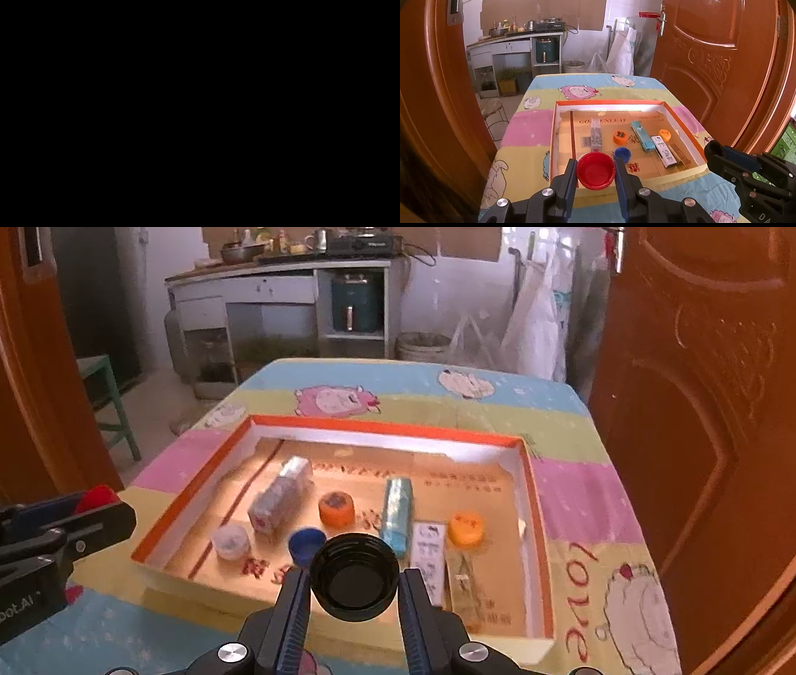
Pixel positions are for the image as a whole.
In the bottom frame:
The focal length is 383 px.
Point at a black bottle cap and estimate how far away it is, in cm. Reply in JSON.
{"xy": [355, 582], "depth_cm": 12.8}
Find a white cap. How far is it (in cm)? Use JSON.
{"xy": [231, 538], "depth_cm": 29.1}
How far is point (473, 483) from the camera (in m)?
0.35
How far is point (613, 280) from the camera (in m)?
0.73
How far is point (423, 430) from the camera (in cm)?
37.8
